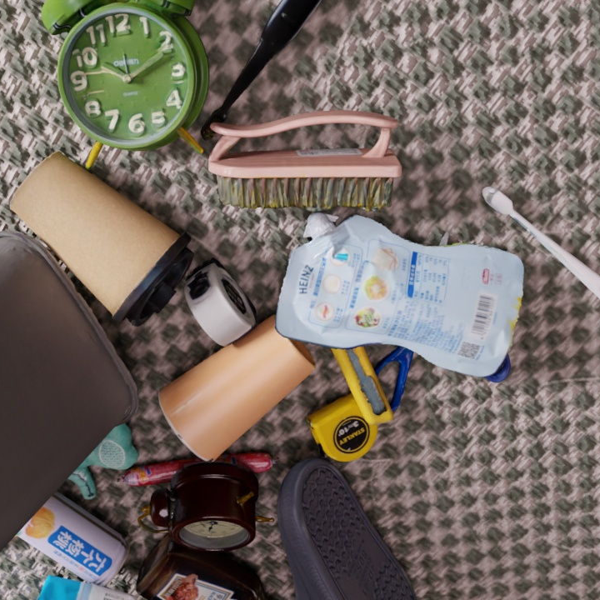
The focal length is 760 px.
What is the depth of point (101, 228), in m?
0.565
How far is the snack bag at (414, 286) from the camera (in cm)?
62.4
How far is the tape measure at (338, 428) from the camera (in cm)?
68.9
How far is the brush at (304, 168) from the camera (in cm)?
59.2
